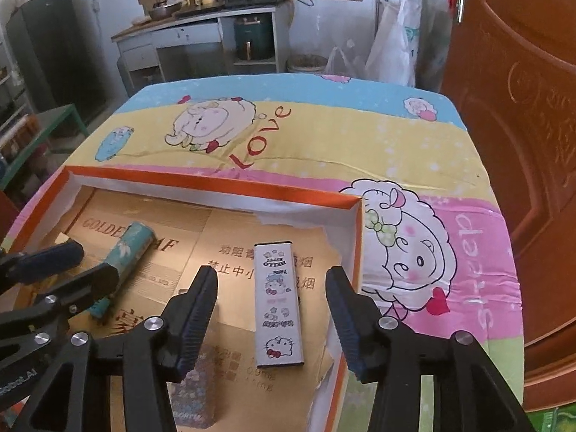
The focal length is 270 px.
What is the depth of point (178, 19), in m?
1.24
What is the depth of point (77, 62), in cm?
176.0
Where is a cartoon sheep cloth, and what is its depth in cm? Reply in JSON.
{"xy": [321, 133], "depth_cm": 26.6}
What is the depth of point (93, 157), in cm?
28.9
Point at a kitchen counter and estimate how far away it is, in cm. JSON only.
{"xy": [201, 17], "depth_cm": 121.5}
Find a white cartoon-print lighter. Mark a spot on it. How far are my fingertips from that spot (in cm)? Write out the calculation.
Where the fingertips would meet: pixel (276, 276), depth ≈ 12.9 cm
White cartoon-print lighter: pixel (280, 302), depth ≈ 14.1 cm
Forward = object depth - fingertip depth = 14.1 - 12.9 = 1.2 cm
Right of the fingertips ≈ 0.3 cm
Down from the fingertips ≈ 1.9 cm
Total distance = √(forward² + right² + down²) = √(1.2² + 0.3² + 1.9²) = 2.3 cm
